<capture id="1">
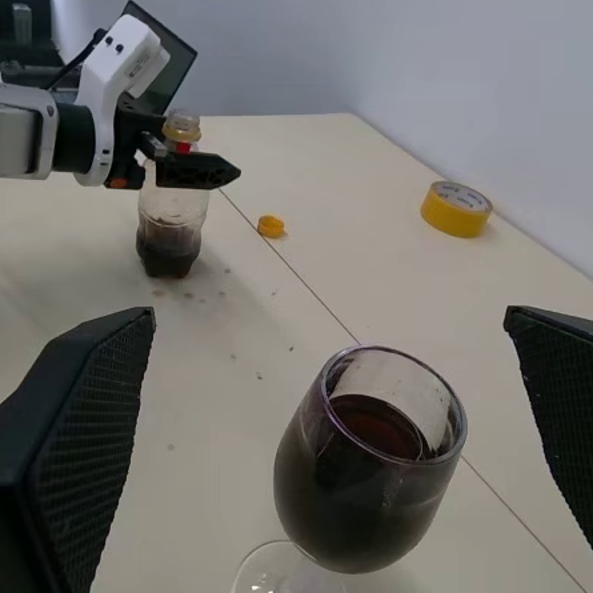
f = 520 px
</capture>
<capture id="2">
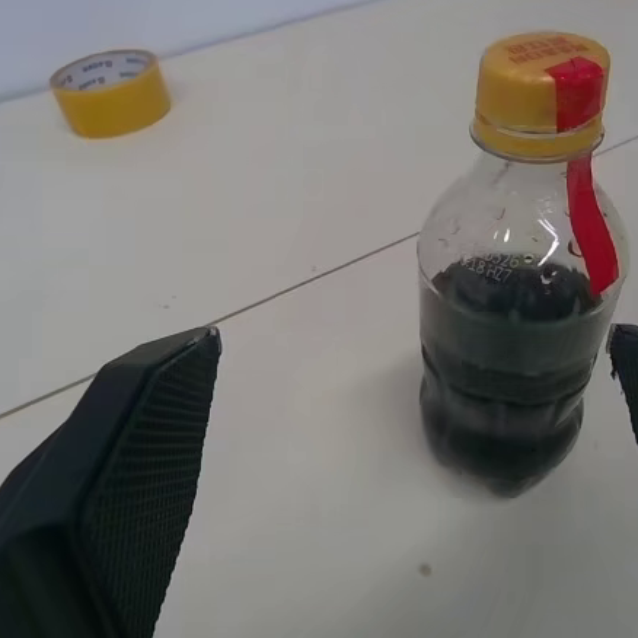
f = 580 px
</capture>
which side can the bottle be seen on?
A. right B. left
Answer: A.
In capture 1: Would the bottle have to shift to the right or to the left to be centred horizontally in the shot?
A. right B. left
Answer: A.
